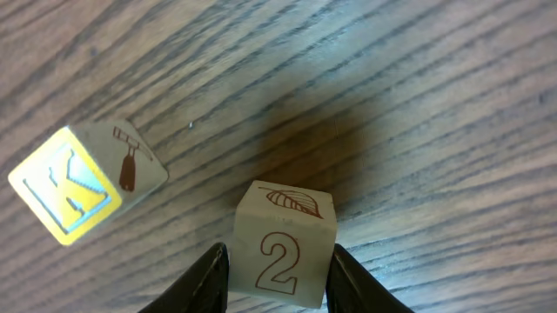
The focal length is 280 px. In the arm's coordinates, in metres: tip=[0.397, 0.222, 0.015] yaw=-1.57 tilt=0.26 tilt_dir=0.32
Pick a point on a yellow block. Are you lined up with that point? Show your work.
Yellow block: pixel (58, 181)
Where the gripper would land: (275, 258)
Error right in the picture ≈ -0.067 m
Error up in the picture ≈ 0.028 m
Picture right, in the arm's axes = (cos(yaw), sin(yaw)) = (cos(-1.57), sin(-1.57)) = (0.001, -1.000)
Picture up, in the arm's axes = (-sin(yaw), cos(yaw)) = (1.000, 0.001)
Move = error right · picture right + error up · picture up = -0.067 · (0.001, -1.000) + 0.028 · (1.000, 0.001) = (0.028, 0.067) m
Target = tip + move = (0.397, 0.222) + (0.028, 0.067) = (0.425, 0.289) m
Length of the move = √(0.028² + 0.067²) = 0.073 m
Lined up (within 0.02 m)? 0.073 ≥ 0.02, so no
